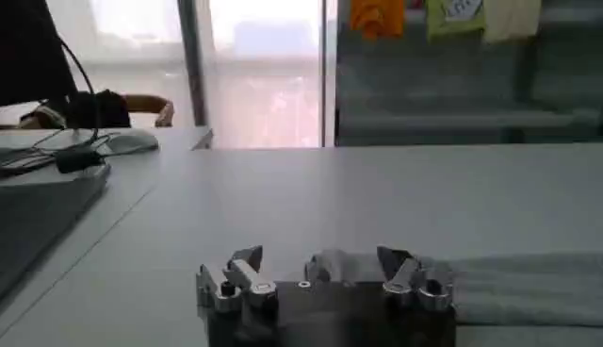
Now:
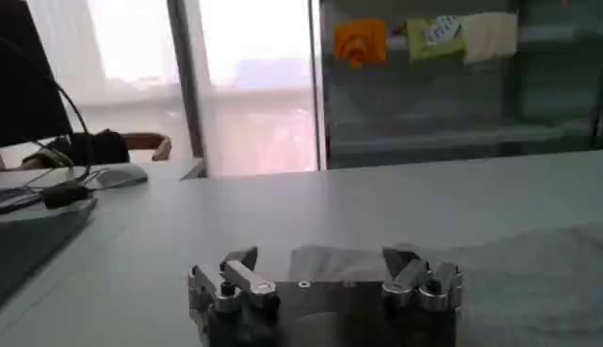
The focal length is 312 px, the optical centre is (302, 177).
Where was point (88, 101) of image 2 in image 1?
[86, 58]
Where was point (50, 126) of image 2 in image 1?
[54, 86]
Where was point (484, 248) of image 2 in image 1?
[505, 239]
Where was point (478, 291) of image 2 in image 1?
[502, 283]
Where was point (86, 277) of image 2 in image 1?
[111, 248]
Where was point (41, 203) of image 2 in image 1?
[53, 166]
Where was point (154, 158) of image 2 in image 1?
[157, 124]
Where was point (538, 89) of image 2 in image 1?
[552, 73]
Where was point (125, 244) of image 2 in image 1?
[146, 216]
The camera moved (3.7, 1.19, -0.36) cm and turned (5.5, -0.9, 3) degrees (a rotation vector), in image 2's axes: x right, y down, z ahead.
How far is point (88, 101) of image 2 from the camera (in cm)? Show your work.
Same point in image 1: (86, 58)
Lens distortion: small
Without the rotation = (86, 58) rotated by (-5.5, 0.9, -3) degrees = (94, 103)
Disparity in x = 94 - 88 = 6 px, too small to triangulate
Estimated depth ≈ 175.3 cm
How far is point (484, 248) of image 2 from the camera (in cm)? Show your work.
Same point in image 1: (505, 239)
Lens distortion: small
Without the rotation = (505, 239) rotated by (-5.5, 0.9, -3) degrees = (521, 260)
Disparity in x = 521 - 484 = 37 px
Pixels from centre = 521 - 302 = 219 px
Depth = (focal length · move right - pixels from centre · move ahead) / disparity = (312 · 3.7 - 219 · (-0.36)) / 37 = (1154.4 - (-78.84)) / 37 = 1233.24 / 37 = 33.3 cm
